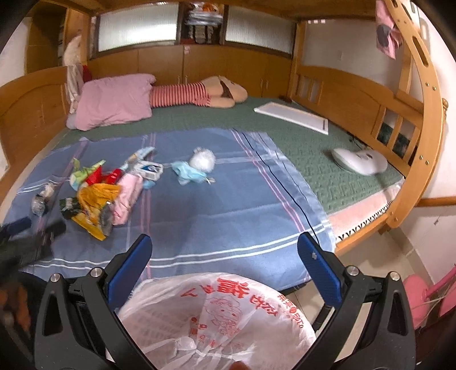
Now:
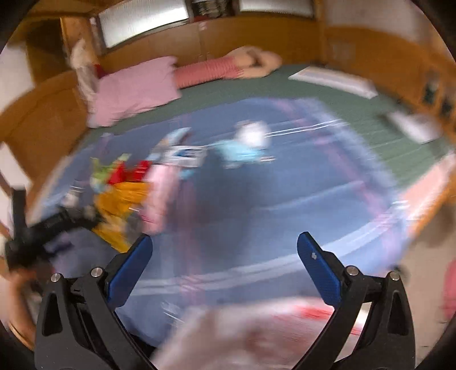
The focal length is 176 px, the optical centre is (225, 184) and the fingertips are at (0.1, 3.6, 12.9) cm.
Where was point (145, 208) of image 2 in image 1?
[116, 205]
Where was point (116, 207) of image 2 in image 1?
[95, 201]
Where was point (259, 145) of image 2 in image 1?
[208, 168]
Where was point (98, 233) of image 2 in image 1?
[75, 221]
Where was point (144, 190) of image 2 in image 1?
[117, 191]
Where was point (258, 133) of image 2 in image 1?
[208, 159]
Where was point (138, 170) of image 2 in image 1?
[111, 175]
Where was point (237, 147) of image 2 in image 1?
[190, 169]
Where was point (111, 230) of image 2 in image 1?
[86, 219]
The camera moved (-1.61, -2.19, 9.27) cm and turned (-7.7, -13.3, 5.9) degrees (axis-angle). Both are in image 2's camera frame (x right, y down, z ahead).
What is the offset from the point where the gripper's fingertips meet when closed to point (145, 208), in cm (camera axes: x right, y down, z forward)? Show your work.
Match in image 1: (116, 205)
Lens distortion: too large to triangulate
Depth ≈ 25.6 cm
Right of the camera ≈ -12.7 cm
Down from the camera ≈ 3.8 cm
Offset = (right, down, depth) − fingertips = (-12.7, 3.8, 25.6) − (0.1, 3.6, 12.9) = (-12.8, 0.2, 12.7) cm
Would closing now pinch that exact spot? no
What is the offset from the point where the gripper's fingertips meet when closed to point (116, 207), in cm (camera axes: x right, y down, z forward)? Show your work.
Match in image 1: (95, 201)
Lens distortion: too large to triangulate
Depth ≈ 24.7 cm
Right of the camera ≈ -18.0 cm
Down from the camera ≈ 3.7 cm
Offset = (right, down, depth) − fingertips = (-18.0, 3.7, 24.7) − (0.1, 3.6, 12.9) = (-18.1, 0.1, 11.8) cm
Would closing now pinch that exact spot? no
